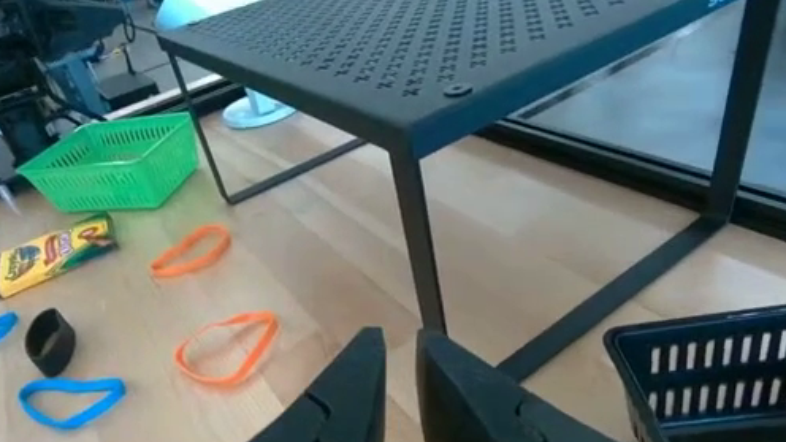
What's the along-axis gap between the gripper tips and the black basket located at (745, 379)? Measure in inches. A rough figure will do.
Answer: 3 inches or so.
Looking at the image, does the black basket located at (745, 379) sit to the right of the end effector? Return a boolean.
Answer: True
